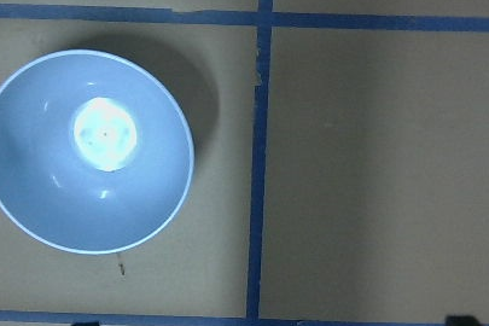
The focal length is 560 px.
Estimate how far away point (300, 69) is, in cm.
39.4
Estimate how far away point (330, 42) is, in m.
0.389
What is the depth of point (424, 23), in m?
0.385
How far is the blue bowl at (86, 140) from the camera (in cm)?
37.3
